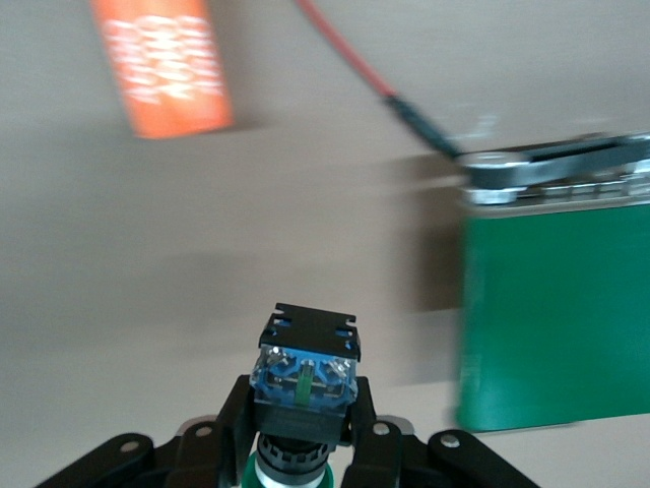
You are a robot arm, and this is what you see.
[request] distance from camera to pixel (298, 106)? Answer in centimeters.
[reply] 23.1
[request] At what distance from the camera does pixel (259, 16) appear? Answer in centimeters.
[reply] 21.2
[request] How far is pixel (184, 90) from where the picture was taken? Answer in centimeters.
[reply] 18.9
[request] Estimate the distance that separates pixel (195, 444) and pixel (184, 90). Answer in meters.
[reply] 0.157
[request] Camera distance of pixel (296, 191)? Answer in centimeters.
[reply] 25.3
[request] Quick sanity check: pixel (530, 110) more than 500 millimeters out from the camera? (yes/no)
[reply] no
